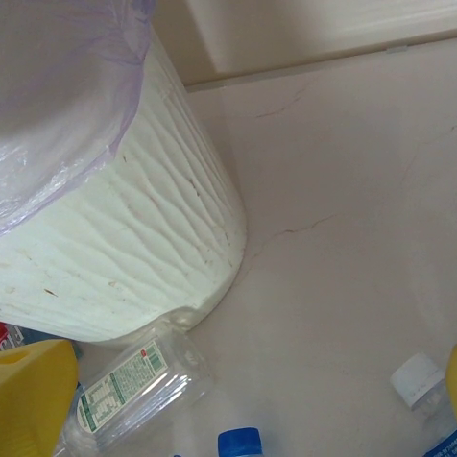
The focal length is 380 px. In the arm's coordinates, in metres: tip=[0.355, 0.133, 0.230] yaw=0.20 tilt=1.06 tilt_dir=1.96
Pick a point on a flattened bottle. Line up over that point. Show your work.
Flattened bottle: pixel (133, 386)
Going straight down, the gripper lands at: (354, 429)
Gap right in the picture ≈ -0.149 m
Gap up in the picture ≈ 0.025 m
Picture right, in the arm's axes = (cos(yaw), sin(yaw)) = (cos(0.20), sin(0.20)) = (0.980, 0.199)
Picture up, in the arm's axes = (-sin(yaw), cos(yaw)) = (-0.199, 0.980)
Move = gap right · picture right + gap up · picture up = -0.149 · (0.980, 0.199) + 0.025 · (-0.199, 0.980) = (-0.151, -0.005) m
Target = tip + move = (0.355, 0.133) + (-0.151, -0.005) = (0.204, 0.128) m
Length of the move = √((-0.151)² + (-0.005)²) = 0.151 m
Lined up before the move (within 0.02 m)? 0.151 ≥ 0.02, so no
